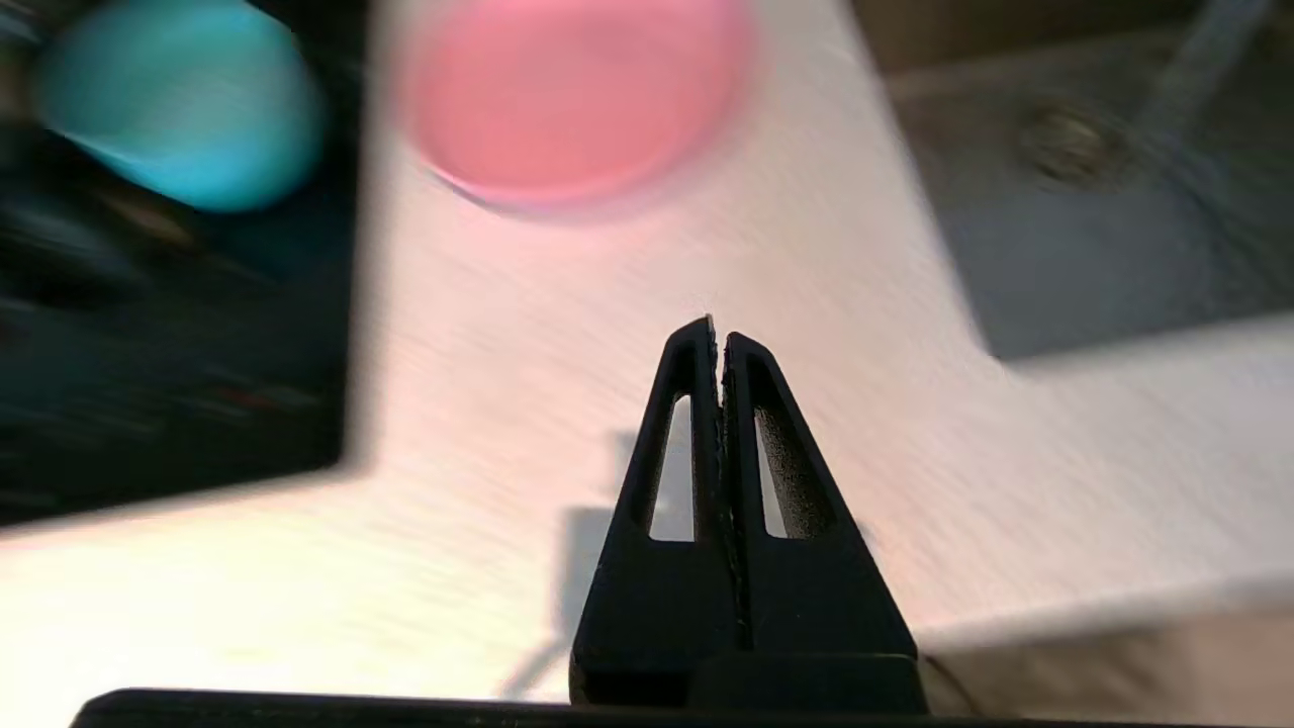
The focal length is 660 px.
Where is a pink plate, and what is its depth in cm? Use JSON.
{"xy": [572, 92], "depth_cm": 39.3}
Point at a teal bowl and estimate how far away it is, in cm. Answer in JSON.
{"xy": [177, 89], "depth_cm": 36.5}
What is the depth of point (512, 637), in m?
0.265
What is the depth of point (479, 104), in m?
0.388
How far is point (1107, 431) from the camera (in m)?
0.274
